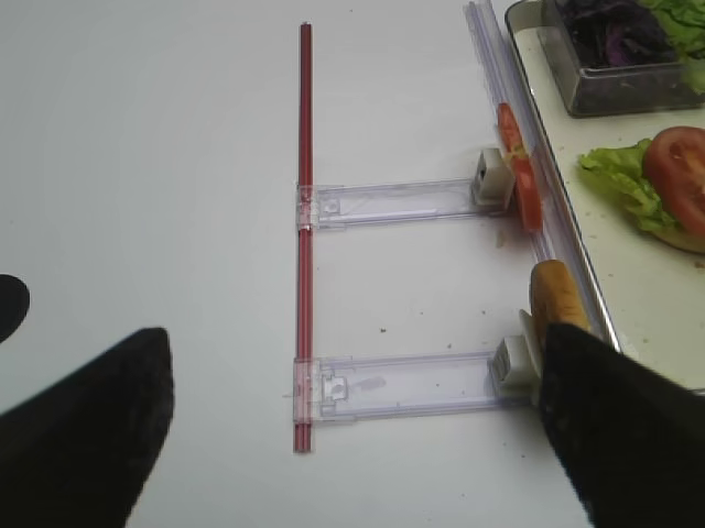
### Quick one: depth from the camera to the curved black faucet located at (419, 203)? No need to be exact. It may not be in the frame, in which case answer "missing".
missing

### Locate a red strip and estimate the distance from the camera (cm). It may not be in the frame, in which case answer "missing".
(303, 220), 36 cm

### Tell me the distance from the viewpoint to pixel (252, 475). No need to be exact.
29 cm, roughly.

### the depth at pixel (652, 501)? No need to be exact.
8 cm.

